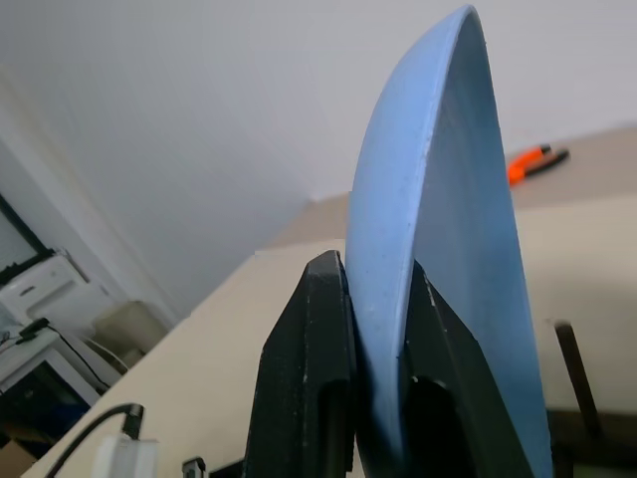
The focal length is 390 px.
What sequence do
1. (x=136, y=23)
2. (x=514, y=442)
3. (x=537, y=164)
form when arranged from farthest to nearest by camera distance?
(x=136, y=23)
(x=537, y=164)
(x=514, y=442)

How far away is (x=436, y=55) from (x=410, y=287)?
4.3 cm

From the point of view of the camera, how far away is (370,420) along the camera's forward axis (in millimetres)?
62

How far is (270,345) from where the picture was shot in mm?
63

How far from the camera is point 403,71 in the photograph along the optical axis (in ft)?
0.27

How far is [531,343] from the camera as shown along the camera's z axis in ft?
0.61

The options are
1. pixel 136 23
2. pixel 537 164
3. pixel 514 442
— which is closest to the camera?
pixel 514 442

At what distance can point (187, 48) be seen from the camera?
0.81 m

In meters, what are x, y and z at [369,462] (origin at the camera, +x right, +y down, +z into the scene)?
(0.009, 0.036, 0.063)

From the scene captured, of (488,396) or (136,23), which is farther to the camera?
(136,23)

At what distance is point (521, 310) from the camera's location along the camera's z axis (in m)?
0.19

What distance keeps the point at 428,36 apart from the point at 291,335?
0.223 ft

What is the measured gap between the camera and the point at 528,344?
0.613ft

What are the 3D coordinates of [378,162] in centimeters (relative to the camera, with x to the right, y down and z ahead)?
(1.2, -1.4, 7.2)

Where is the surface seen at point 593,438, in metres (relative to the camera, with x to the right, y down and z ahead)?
(0.146, 0.104, 0.203)

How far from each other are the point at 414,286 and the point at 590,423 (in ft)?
0.66

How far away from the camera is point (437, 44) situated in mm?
76

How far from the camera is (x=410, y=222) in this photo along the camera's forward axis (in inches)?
2.46

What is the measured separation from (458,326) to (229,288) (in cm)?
69.5

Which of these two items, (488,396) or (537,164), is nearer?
(488,396)

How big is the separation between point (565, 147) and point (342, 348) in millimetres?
606

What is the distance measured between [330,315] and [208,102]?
886 millimetres

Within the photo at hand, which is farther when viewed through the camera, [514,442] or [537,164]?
[537,164]
